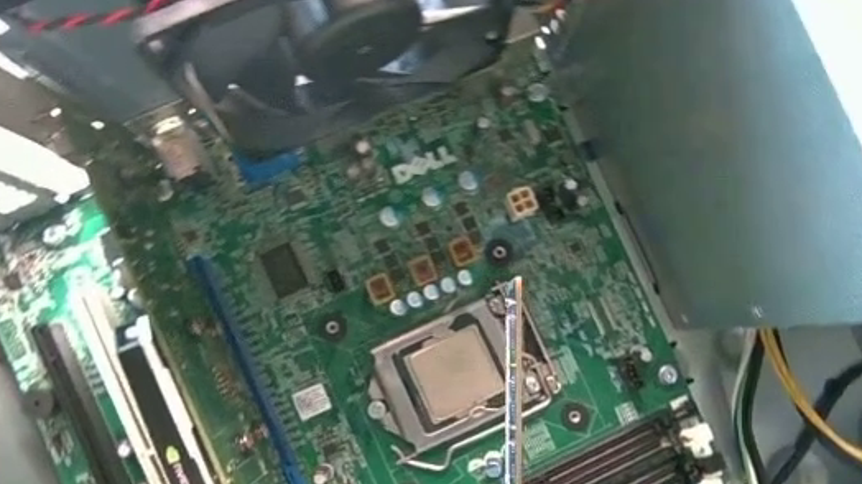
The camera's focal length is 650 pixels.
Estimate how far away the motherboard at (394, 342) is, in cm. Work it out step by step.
Real span ≈ 24.8 cm
Endpoints: (29, 411), (645, 296)
Span in pixels = √((645 - 29)² + (411 - 296)²) = 627 px
Depth = focal length · real span / span in pixels = 650 · 24.8 / 627 = 25.7 cm
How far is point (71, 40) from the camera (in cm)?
17.1
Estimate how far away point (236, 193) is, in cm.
26.6
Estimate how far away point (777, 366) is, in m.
0.26
